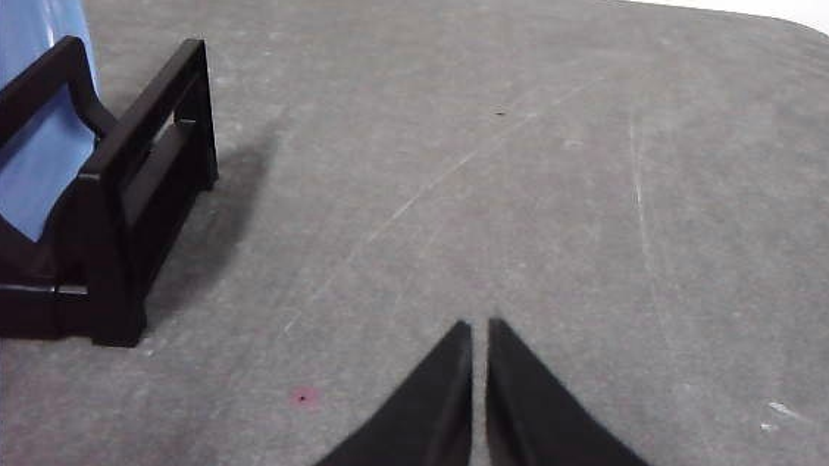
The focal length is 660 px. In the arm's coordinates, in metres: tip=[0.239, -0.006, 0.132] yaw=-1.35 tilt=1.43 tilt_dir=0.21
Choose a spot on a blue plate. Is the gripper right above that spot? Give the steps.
Blue plate: at (40, 9)
Spot straight below the gripper: below the picture
Offset right in the picture ≈ -0.208 m
Offset up in the picture ≈ 0.224 m
Picture right, in the arm's axes = (cos(yaw), sin(yaw)) = (cos(-1.35), sin(-1.35)) = (0.219, -0.976)
Picture up, in the arm's axes = (-sin(yaw), cos(yaw)) = (0.976, 0.219)
Move = offset right × picture right + offset up × picture up = -0.208 × (0.219, -0.976) + 0.224 × (0.976, 0.219) = (0.173, 0.252) m
Target = tip + move = (0.239, -0.006) + (0.173, 0.252) = (0.412, 0.246) m
Distance to move = √(0.173² + 0.252²) = 0.306 m
Lined up (within 0.02 m)? 0.306 ≥ 0.02, so no
